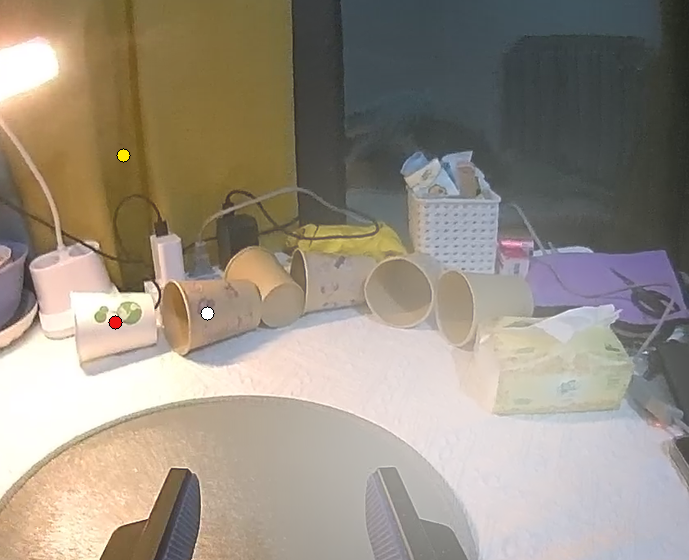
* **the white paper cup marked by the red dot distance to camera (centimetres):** 43.8
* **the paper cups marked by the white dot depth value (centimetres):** 44.8
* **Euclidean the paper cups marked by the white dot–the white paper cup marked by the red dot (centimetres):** 9.1
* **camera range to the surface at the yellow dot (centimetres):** 53.5
